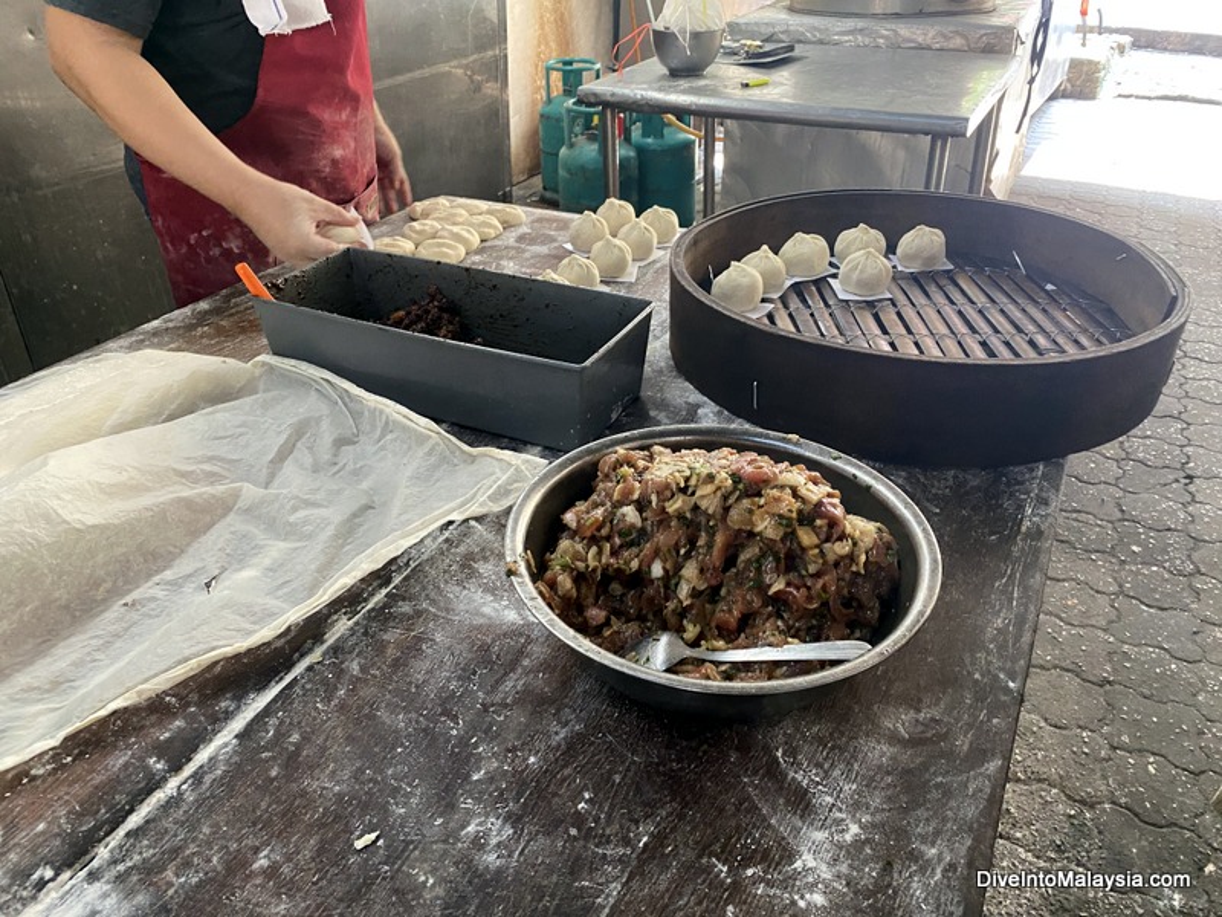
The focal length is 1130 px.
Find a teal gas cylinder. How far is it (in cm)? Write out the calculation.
Position in the image: (556, 116)
Edges: (543, 199), (570, 58)
Size in pixels = sqrt((570 - 543)^2 + (199 - 58)^2) = 144 px
Physical size: about 46.0 cm
Depth = focal length * physical size / size in pixels = 1130 * 46.0 / 144 = 361.0 cm
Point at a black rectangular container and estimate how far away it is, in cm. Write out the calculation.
Position in the image: (452, 381)
Edges: (251, 298), (639, 378)
Size in pixels = sqrt((639 - 251)^2 + (378 - 298)^2) = 396 px
Physical size: about 42.9 cm
Depth = focal length * physical size / size in pixels = 1130 * 42.9 / 396 = 122.4 cm
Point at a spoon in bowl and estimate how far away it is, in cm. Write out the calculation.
Position in the image: (680, 650)
Edges: (625, 653), (869, 647)
Size in pixels = sqrt((869 - 625)^2 + (653 - 647)^2) = 244 px
Physical size: about 19.3 cm
Depth = focal length * physical size / size in pixels = 1130 * 19.3 / 244 = 89.4 cm
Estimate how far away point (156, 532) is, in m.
1.027
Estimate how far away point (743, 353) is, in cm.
119.5
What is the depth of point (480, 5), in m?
3.292
